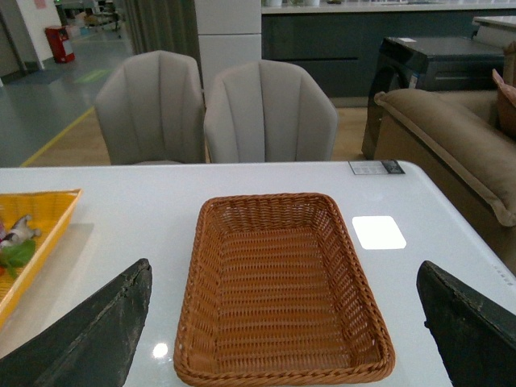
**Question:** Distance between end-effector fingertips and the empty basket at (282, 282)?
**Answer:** About 42.7 cm.

